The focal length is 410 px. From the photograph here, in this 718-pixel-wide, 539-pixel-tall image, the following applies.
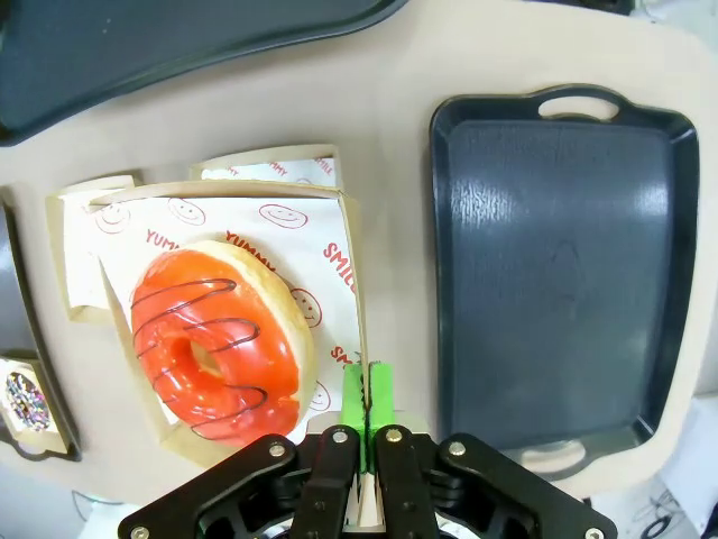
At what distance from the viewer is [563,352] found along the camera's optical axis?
385 millimetres

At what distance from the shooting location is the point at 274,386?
0.155 m

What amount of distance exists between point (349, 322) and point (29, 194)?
1.506 feet

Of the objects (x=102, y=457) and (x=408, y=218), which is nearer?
(x=408, y=218)

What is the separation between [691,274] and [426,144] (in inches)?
12.39

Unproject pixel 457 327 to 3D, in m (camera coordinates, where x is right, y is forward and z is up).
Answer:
(0.092, 0.380, -0.046)

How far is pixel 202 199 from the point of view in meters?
0.141

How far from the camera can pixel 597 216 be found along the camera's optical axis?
13.55 inches

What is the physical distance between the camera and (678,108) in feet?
1.011

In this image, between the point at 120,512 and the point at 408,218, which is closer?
the point at 408,218

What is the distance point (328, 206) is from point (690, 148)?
0.400 meters

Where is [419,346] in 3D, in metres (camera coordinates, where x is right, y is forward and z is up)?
(0.058, 0.395, -0.066)

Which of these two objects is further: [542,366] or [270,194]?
[542,366]

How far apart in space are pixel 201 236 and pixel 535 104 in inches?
11.63

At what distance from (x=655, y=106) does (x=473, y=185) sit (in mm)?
225

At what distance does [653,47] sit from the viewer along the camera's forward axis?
29.3 centimetres

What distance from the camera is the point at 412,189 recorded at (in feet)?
1.154

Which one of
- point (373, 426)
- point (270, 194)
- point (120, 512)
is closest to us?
point (373, 426)

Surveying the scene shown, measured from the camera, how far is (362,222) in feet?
1.188

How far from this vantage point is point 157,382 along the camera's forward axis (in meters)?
0.169

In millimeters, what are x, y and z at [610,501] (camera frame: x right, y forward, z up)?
(1295, 1601, -1148)

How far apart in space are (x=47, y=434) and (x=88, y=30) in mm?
512

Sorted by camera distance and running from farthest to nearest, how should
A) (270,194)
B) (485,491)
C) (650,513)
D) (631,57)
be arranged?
(650,513) → (631,57) → (270,194) → (485,491)
